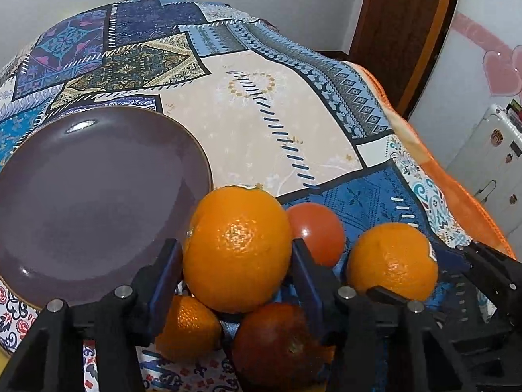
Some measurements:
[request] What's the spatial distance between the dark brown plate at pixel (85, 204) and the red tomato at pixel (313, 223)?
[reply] Best guess: 161 mm.
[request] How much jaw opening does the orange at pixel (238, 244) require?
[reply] 47 mm, roughly.
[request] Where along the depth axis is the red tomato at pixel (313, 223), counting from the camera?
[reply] Around 134 mm.
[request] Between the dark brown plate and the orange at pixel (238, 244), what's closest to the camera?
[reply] The orange is the nearer one.
